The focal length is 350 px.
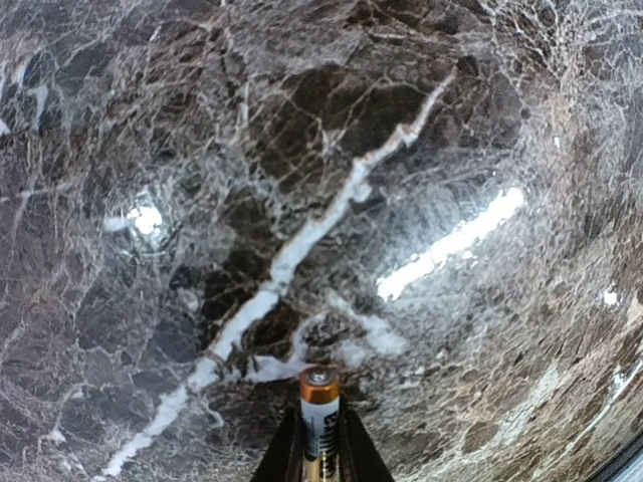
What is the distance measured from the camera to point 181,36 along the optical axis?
2.56 inches

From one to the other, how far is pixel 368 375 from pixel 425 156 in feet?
0.197

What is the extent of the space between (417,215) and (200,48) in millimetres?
64

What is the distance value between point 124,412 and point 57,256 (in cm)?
5.3

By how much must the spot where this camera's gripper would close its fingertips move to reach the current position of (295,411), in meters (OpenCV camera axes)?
(-0.007, -0.008, -0.006)

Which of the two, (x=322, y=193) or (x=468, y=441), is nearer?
(x=322, y=193)

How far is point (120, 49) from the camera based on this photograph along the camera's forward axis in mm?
64

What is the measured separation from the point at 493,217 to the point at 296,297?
0.181ft

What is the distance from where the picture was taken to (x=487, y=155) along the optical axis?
7.8cm

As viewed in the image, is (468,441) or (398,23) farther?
(468,441)

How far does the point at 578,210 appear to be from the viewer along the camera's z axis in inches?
3.30

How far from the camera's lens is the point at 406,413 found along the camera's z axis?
9.7cm

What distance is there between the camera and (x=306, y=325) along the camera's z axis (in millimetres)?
85

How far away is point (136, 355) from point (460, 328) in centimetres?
9.2

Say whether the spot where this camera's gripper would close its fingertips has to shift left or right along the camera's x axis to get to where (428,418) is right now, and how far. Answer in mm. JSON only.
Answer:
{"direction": "right", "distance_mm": 35}

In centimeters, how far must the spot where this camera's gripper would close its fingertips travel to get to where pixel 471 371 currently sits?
4.9

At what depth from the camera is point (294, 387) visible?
90mm

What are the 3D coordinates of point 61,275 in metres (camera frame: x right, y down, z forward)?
(-0.069, 0.009, 0.077)

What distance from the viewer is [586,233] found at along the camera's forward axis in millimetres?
86

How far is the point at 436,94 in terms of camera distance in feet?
0.239

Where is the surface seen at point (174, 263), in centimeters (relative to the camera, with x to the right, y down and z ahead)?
(-3.3, 0.5, 7.9)

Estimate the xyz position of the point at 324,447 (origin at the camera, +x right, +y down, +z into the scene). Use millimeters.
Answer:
(3, 48, 70)

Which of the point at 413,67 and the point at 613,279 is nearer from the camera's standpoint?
the point at 413,67

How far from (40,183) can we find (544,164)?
0.136 m

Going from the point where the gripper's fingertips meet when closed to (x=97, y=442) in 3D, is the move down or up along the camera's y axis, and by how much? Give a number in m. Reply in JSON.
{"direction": "down", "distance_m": 0.018}
